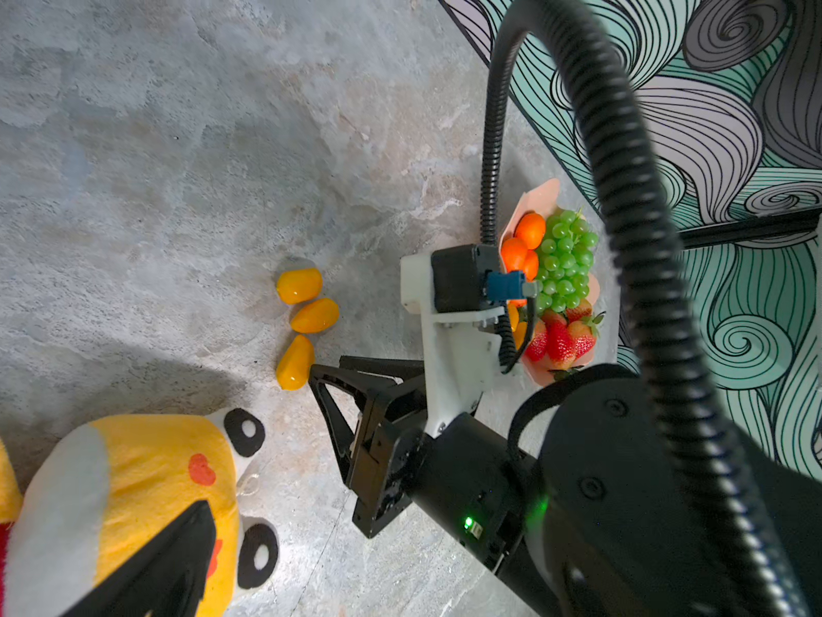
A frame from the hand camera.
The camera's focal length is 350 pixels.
* **pre-approach TCP alignment for the plush doll (centimeters; positive means left and up):** [15, -5]
* **the fruit bowl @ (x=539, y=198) lateral position vs fingertips (centimeters; use signs: + is left):** -21
* **approach-axis distance from the gripper tips to the fruit bowl (centimeters):** 39
* **Up/down to aim the jaws at the fruit bowl (camera frame):** up
